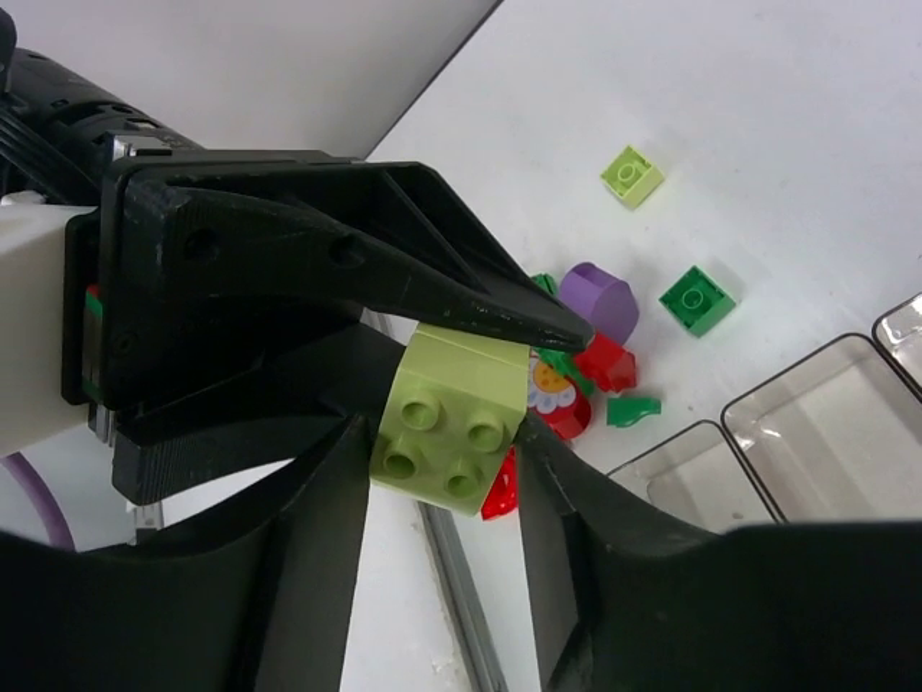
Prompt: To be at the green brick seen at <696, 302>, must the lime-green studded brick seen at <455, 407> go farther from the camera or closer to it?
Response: farther

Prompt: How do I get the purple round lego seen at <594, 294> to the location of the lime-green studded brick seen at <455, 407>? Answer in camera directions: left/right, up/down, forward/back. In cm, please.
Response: left 8.5 cm, down 4.9 cm and back 22.7 cm

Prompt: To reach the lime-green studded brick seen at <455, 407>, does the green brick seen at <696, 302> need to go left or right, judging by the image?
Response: left

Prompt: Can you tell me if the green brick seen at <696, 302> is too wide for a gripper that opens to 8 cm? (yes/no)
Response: no

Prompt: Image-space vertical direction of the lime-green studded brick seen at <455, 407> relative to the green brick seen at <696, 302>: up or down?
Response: down

